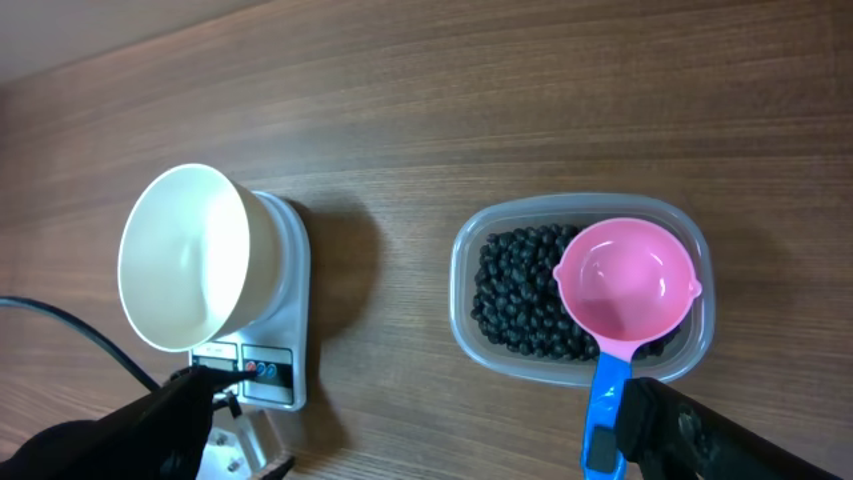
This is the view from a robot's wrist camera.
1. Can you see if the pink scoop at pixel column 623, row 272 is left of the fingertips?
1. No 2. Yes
1
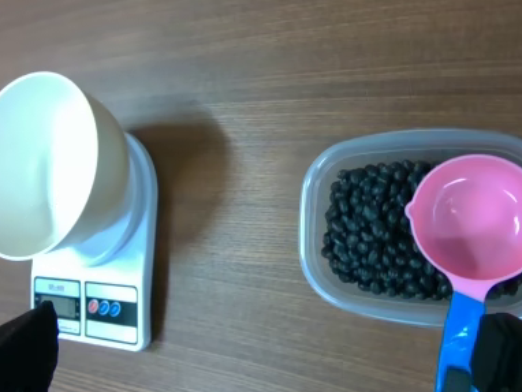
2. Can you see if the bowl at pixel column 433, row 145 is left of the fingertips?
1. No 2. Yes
1
